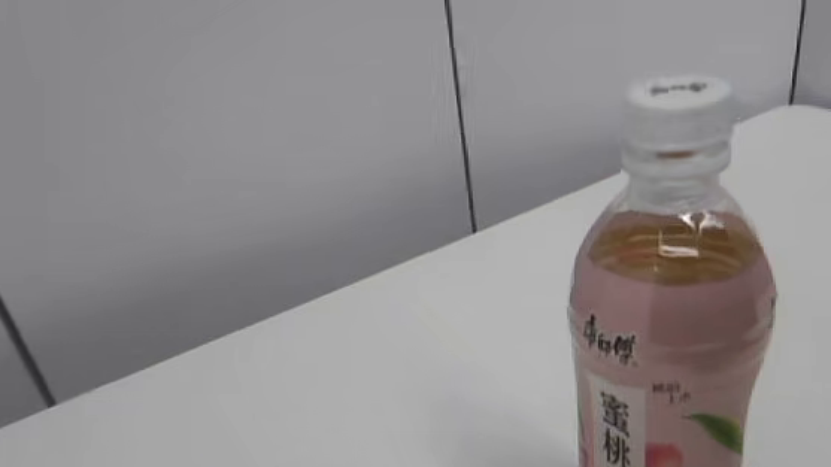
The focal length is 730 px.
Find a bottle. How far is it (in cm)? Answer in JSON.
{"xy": [675, 290], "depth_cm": 20.6}
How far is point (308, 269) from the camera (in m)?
0.647
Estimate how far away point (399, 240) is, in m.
0.688
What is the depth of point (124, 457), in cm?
41.3
